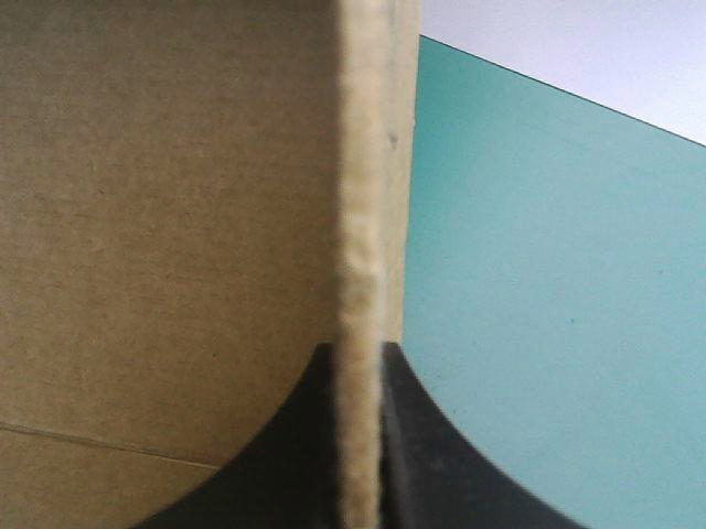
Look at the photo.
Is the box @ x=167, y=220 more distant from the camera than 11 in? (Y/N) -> N.
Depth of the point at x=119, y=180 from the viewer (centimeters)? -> 15.9 cm.
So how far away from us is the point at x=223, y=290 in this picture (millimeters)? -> 166 mm.
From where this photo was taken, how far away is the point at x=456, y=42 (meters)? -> 0.588 m.
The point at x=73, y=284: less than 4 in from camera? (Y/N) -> N.
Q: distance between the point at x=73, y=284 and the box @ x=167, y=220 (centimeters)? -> 3.6 cm.
